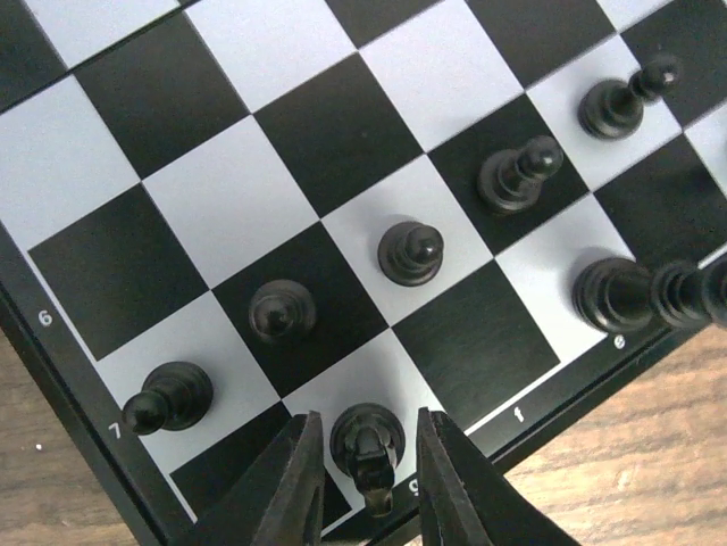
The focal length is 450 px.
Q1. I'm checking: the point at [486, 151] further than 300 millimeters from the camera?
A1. nope

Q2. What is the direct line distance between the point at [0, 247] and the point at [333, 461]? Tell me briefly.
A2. ~95 millimeters

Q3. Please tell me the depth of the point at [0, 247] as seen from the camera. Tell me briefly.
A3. Depth: 105 millimeters.

